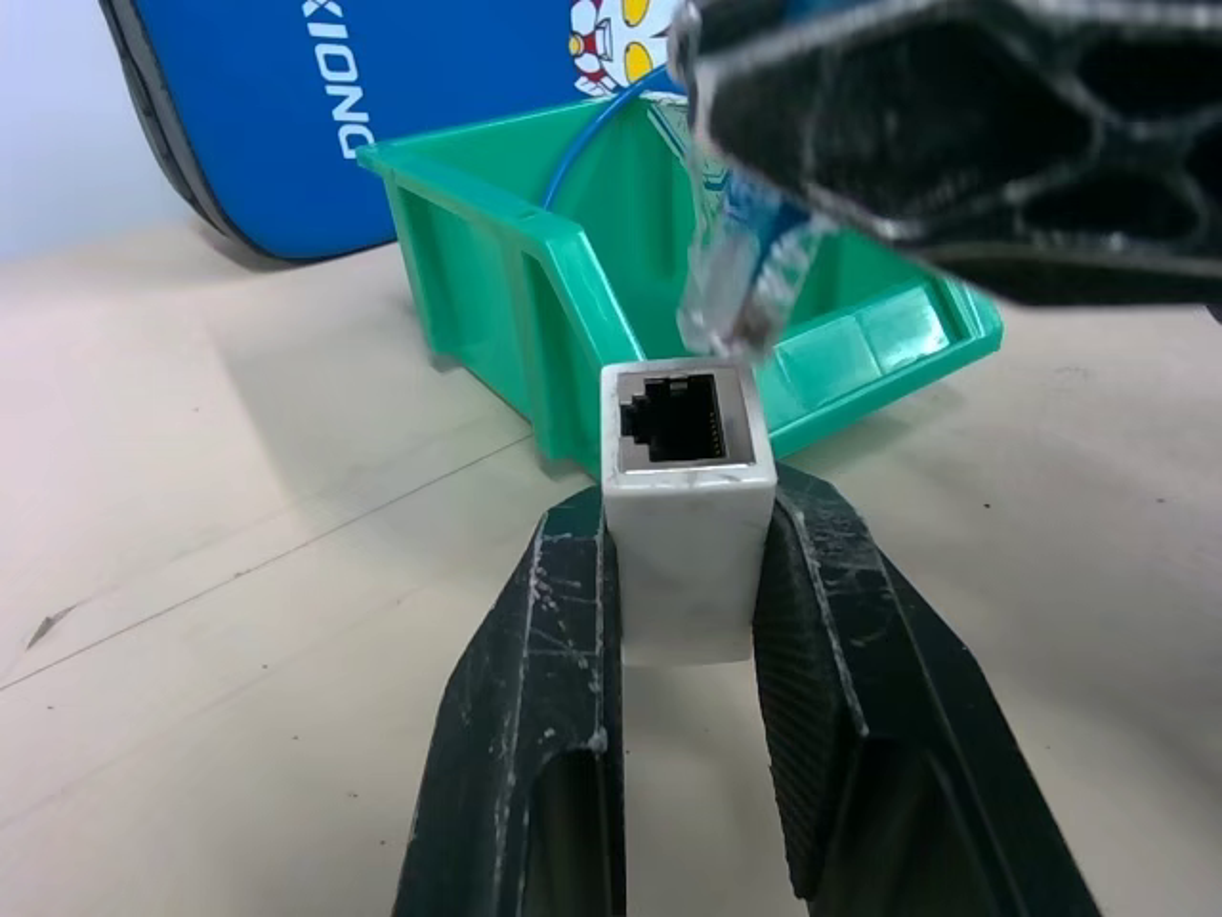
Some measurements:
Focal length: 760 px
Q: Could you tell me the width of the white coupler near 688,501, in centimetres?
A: The white coupler near 688,501: about 1.7 centimetres.
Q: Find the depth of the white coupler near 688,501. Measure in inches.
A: Estimated at 3.1 inches.
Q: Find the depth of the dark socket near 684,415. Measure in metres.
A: About 0.087 metres.
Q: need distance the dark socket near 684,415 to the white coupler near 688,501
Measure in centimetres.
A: Around 1.4 centimetres.
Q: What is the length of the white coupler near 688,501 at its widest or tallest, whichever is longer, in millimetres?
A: Looks like 37 millimetres.
